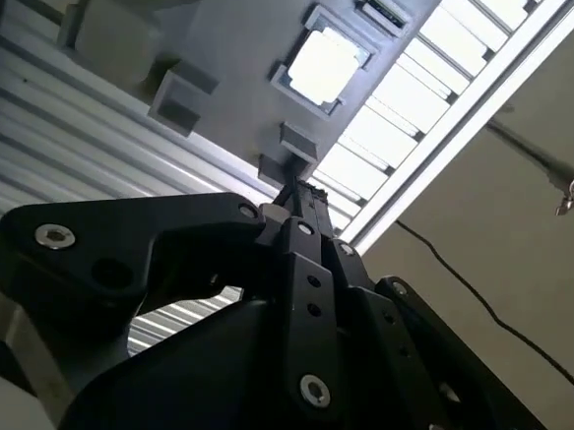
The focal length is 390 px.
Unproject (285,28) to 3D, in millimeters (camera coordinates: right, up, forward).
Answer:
(-1, 138, 286)

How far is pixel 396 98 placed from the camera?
1.053 feet

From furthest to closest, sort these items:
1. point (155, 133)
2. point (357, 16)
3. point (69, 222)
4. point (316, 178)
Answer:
point (316, 178) → point (155, 133) → point (357, 16) → point (69, 222)

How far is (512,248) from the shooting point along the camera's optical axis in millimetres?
1432

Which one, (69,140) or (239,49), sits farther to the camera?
(69,140)

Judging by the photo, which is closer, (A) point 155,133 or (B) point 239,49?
(B) point 239,49

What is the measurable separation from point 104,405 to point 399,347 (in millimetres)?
58

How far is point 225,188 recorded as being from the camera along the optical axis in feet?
1.20

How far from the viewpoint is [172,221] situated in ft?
0.29

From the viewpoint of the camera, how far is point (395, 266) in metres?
1.49

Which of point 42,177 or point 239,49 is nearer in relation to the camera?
point 239,49

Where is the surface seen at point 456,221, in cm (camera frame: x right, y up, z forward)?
(60.2, -2.5, 137.6)

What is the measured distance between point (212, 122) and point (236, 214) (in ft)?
0.78

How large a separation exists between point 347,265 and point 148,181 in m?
0.29

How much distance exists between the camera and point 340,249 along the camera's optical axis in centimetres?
12.6

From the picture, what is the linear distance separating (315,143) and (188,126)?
0.11m

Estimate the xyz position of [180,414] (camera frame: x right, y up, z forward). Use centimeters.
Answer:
(-1.6, -2.9, 5.7)

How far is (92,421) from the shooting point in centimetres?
5.1

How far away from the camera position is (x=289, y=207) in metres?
0.15

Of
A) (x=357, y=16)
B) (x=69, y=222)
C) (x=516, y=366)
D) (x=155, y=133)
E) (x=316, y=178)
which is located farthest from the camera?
(x=516, y=366)

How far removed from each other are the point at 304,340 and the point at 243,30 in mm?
269

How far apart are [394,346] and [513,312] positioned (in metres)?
1.82

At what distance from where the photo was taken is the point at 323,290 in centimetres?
9.2
